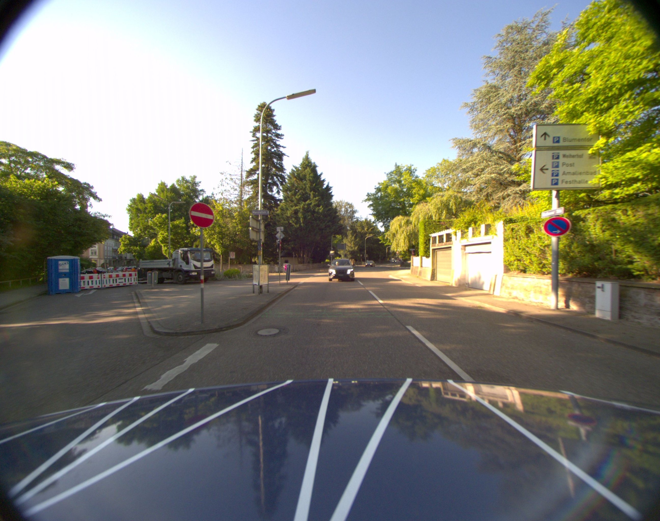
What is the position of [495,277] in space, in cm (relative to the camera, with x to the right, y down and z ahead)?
(729, 63, 1031)

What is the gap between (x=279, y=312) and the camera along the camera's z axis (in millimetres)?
7411

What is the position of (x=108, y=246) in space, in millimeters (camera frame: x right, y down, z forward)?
(-75267, -5583, 78407)

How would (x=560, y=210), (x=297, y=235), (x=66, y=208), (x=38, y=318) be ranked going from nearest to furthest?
(x=38, y=318)
(x=560, y=210)
(x=66, y=208)
(x=297, y=235)

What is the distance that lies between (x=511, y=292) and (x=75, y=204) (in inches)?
1378

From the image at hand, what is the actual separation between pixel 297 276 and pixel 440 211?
1526 cm

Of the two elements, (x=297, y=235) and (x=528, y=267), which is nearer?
(x=528, y=267)

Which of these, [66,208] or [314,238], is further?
[314,238]

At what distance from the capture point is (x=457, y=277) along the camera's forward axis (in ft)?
44.0

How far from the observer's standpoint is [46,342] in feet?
17.1

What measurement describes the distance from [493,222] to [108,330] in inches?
586

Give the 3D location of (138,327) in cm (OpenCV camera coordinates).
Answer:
(-516, 171, 621)

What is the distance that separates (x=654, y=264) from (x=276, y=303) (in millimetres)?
10319

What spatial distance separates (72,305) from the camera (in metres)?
10.2

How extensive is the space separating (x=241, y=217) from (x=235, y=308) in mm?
25568

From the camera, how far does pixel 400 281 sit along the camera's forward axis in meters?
18.7

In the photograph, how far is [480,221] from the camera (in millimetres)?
12474

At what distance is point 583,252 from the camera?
6.65 metres

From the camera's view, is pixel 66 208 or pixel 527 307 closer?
pixel 527 307

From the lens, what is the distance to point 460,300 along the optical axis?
407 inches

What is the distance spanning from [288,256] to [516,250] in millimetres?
35901

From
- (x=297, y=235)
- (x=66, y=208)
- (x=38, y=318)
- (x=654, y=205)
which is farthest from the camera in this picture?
(x=297, y=235)

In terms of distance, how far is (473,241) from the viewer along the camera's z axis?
39.3ft
